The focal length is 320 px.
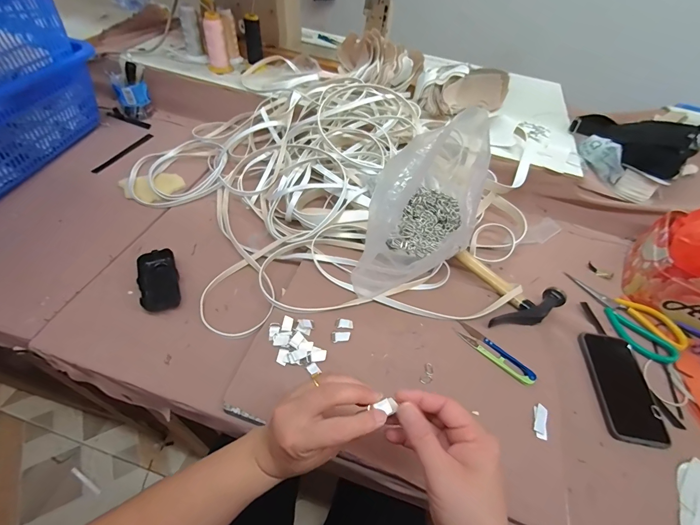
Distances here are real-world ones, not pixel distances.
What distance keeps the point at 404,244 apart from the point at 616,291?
398mm

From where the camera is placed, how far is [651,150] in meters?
0.665

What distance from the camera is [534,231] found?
677 mm

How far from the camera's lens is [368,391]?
0.931 feet

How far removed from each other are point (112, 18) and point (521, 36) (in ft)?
5.880

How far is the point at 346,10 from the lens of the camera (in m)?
1.861

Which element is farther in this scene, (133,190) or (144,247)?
(133,190)

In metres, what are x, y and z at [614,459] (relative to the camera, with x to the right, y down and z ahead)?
(0.335, 0.250, 0.412)

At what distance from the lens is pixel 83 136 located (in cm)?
72.9

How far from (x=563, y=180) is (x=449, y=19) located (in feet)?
5.270

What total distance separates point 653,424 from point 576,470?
0.136m

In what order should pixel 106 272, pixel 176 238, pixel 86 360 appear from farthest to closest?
pixel 176 238 → pixel 106 272 → pixel 86 360

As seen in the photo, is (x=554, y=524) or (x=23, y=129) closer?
(x=554, y=524)

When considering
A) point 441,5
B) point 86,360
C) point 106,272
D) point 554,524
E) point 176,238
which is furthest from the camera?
point 441,5

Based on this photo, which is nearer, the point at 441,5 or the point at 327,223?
the point at 327,223

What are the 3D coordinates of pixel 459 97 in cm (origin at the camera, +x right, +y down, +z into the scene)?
(23.8, -35.9, 70.6)

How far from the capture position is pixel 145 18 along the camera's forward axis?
1.049 meters

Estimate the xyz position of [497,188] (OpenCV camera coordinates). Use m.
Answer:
(0.300, -0.151, 0.663)

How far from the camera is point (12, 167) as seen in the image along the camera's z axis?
0.599 meters

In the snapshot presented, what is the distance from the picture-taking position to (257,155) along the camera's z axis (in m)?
0.693

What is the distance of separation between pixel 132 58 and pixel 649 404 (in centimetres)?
115.8

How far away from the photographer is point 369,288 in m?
0.509

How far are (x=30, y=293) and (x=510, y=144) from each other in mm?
904
